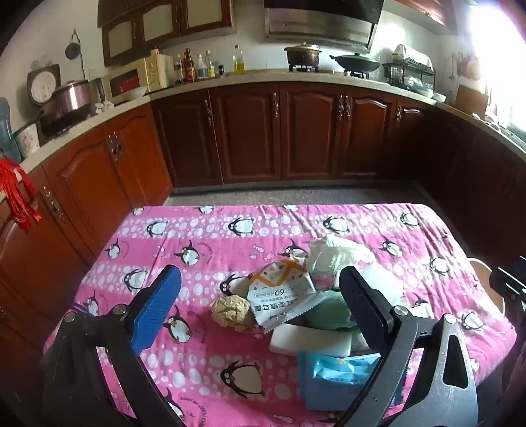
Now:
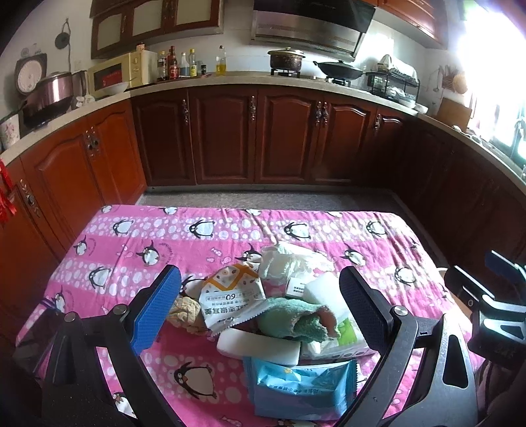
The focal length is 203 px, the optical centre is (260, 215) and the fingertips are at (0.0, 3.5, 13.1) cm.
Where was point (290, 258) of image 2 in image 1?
[336, 251]
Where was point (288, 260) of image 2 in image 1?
[334, 253]
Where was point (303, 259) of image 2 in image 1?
[348, 251]
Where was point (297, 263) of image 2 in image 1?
[343, 256]
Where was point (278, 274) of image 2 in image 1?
[325, 267]
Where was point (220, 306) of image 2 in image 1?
[270, 303]
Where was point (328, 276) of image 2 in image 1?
[375, 267]
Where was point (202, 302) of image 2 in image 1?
[251, 299]
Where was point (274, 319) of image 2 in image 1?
[328, 311]
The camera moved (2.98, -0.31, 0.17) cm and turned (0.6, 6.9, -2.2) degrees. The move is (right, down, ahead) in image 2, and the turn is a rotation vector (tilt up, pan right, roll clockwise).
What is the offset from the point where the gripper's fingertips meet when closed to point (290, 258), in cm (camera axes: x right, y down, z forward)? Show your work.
Match in image 1: (336, 251)
Lens distortion: too large to triangulate
Estimated depth ≈ 26.6 cm
Right of the camera ≈ 4.0 cm
Down from the camera ≈ 5.8 cm
Offset = (right, down, depth) - fingertips = (4.0, 5.8, 26.6) - (0.0, 3.5, 13.1) = (4.0, 2.3, 13.5) cm
Is that point where the fingertips would close? no
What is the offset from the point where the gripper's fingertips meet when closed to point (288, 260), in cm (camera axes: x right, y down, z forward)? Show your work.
Match in image 1: (334, 253)
Lens distortion: too large to triangulate
Estimated depth ≈ 26.5 cm
Right of the camera ≈ 3.7 cm
Down from the camera ≈ 6.1 cm
Offset = (right, down, depth) - fingertips = (3.7, 6.1, 26.5) - (0.0, 3.5, 13.1) = (3.7, 2.6, 13.4) cm
Is that point where the fingertips would close? no
